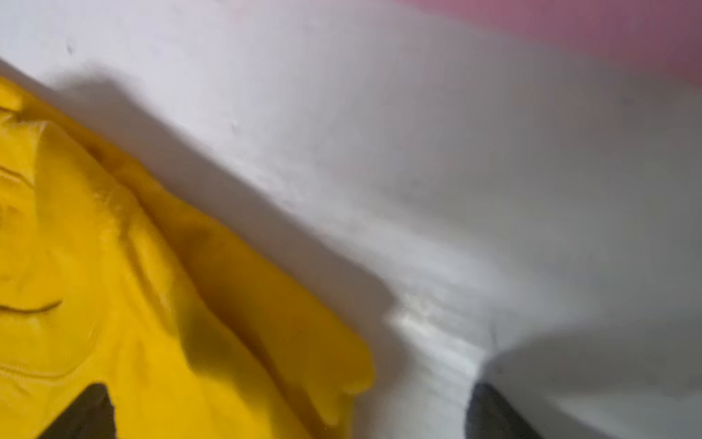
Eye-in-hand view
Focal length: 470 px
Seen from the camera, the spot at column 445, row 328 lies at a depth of 3.9 inches.
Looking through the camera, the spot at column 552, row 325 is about 3.6 inches away.
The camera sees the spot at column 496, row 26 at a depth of 3.0 inches.
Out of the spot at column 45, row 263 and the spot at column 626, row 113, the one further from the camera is the spot at column 45, row 263.
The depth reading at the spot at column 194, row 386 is 4.2 inches.
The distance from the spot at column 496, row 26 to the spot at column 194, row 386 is 3.6 inches.
